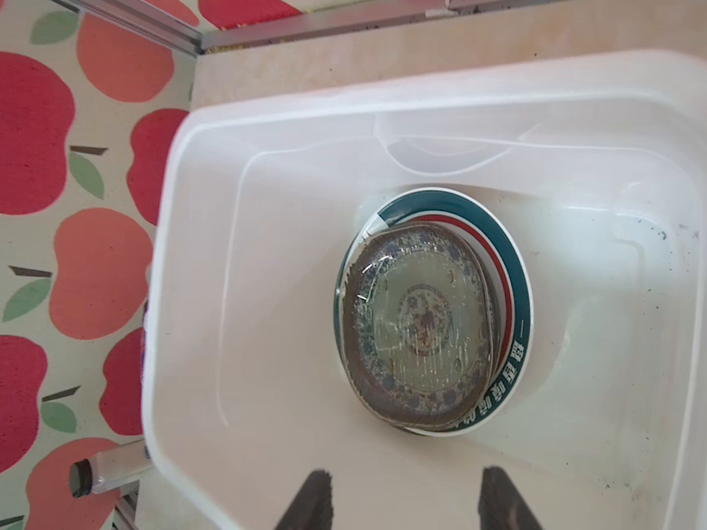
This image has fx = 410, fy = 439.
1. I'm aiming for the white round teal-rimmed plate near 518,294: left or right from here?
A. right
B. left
A.
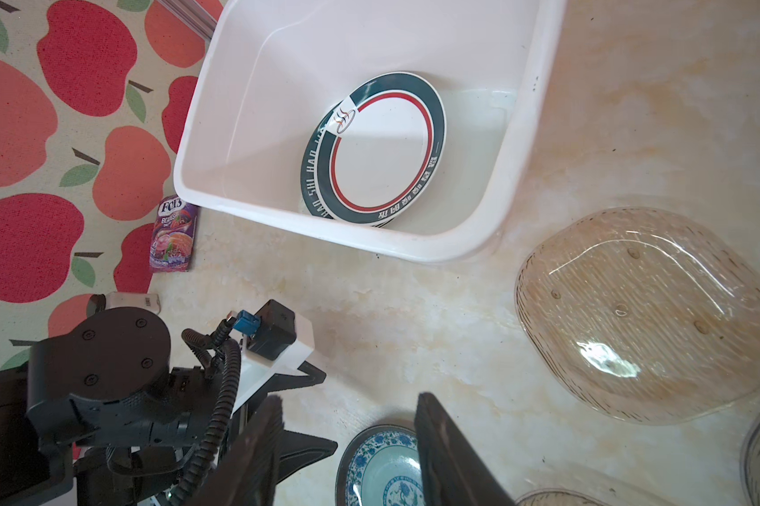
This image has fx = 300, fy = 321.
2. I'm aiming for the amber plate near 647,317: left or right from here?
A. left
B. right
B.
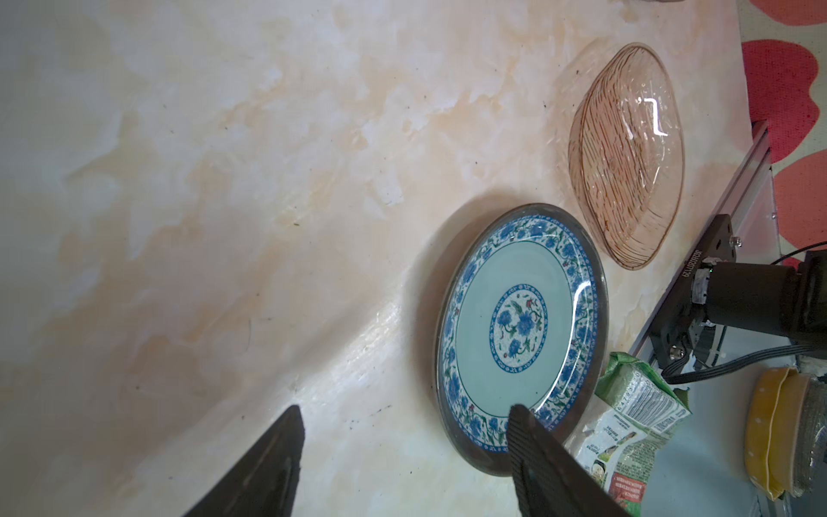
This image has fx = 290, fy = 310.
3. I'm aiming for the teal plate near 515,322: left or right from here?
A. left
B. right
B.
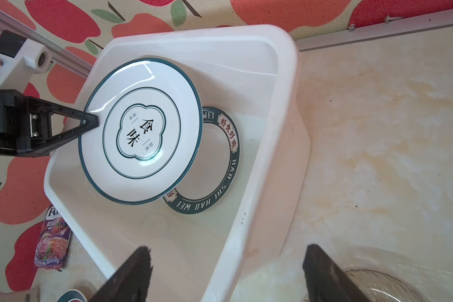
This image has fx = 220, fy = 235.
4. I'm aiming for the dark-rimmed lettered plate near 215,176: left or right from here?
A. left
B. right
A.
